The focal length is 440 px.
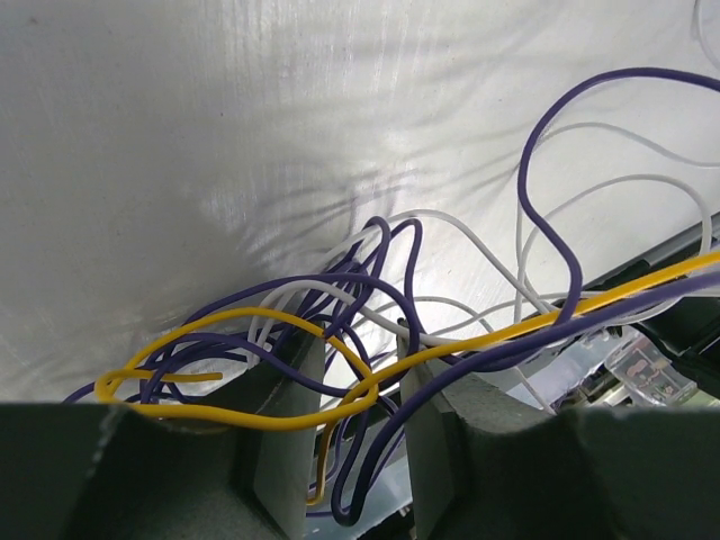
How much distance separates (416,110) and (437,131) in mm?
13

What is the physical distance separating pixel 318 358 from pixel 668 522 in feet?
0.401

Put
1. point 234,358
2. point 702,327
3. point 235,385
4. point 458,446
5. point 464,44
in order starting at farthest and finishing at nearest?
1. point 702,327
2. point 234,358
3. point 464,44
4. point 235,385
5. point 458,446

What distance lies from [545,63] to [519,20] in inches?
0.96

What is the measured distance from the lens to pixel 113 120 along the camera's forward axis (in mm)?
90

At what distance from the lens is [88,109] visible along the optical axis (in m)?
0.086

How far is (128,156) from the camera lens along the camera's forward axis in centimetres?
9.7

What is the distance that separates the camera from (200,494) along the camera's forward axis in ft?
0.181

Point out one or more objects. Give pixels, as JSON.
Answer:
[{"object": "cables", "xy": [371, 384]}]

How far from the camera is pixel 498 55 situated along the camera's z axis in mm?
132

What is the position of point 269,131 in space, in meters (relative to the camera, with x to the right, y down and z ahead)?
(-0.022, -0.038, 0.110)

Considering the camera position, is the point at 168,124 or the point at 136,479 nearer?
the point at 136,479

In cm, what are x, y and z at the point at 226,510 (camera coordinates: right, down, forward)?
(-1.8, 3.2, 6.3)

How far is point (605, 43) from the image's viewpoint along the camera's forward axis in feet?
0.505

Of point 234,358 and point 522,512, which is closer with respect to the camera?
point 522,512

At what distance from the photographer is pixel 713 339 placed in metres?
0.402

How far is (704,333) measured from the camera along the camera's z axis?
0.407 metres

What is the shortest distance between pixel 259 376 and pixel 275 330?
0.211 feet
